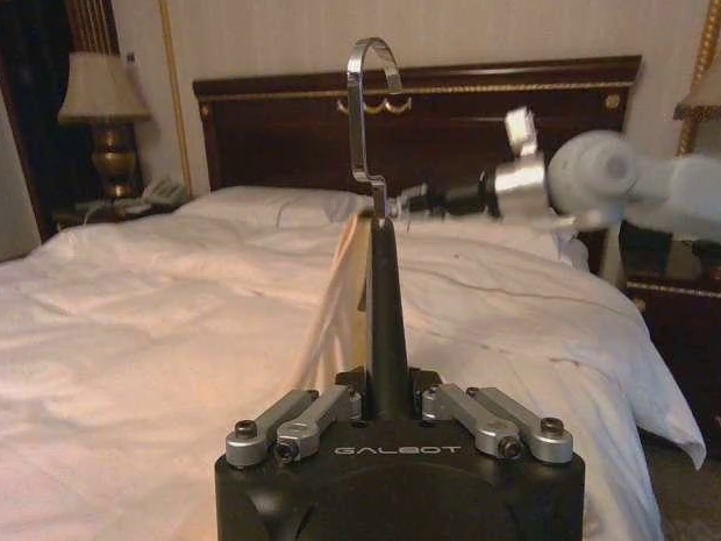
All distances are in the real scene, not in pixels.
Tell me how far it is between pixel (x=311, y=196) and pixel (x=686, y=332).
4.9 feet
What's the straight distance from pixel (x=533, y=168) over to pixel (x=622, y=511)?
1.4 feet
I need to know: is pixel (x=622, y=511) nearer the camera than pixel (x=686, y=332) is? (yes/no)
Yes
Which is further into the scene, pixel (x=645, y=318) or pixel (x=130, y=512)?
Pixel (x=645, y=318)
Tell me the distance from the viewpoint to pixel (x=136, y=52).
8.2 feet
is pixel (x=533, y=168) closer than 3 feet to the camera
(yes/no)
Yes
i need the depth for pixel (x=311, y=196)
6.9 feet
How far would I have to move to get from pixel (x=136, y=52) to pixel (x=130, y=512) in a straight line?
8.7 feet
